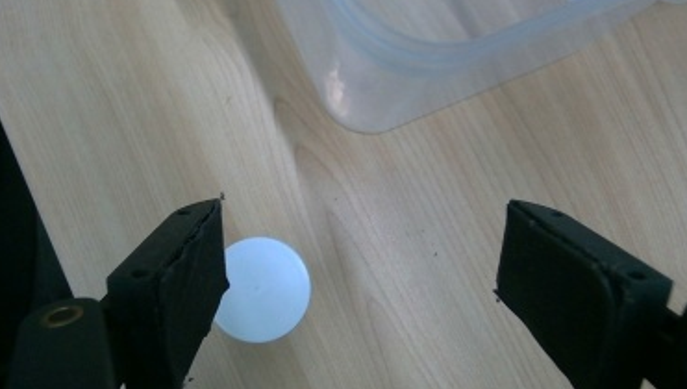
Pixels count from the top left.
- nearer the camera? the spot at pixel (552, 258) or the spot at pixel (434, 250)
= spot at pixel (552, 258)
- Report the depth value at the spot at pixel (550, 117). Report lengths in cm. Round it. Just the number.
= 24
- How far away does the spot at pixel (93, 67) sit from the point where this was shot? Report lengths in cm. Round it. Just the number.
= 21
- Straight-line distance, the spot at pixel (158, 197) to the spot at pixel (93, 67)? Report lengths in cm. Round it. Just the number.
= 8
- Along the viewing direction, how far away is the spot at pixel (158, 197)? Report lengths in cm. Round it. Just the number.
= 21
